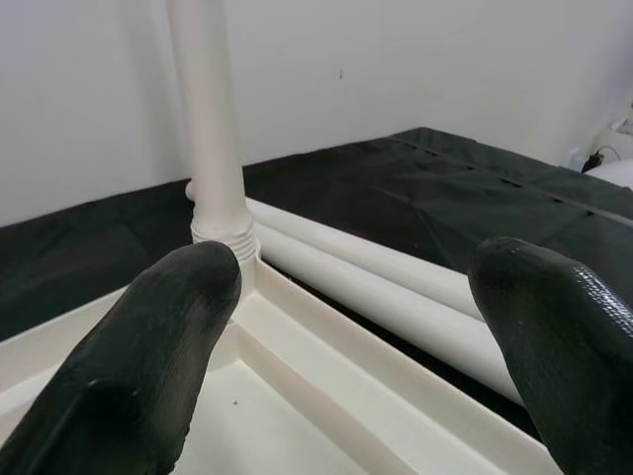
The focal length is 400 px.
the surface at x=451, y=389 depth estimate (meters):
0.21
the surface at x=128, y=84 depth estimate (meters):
0.37
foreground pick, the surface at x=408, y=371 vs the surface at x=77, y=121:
surface at x=408, y=371
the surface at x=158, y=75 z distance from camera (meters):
0.38
